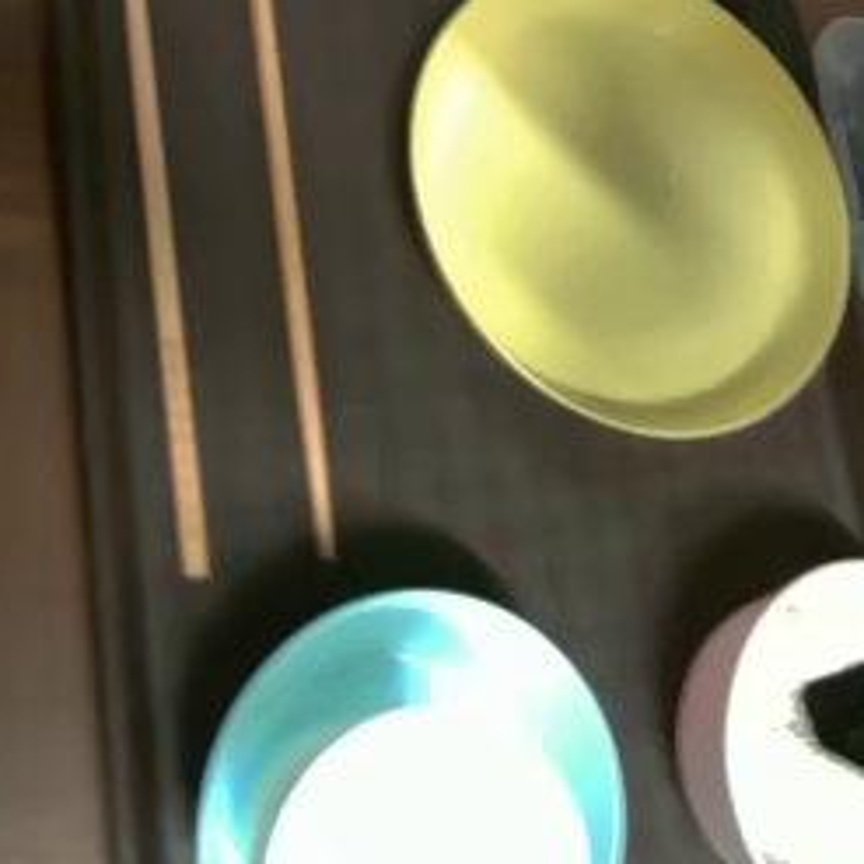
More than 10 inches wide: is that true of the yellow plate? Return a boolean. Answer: False
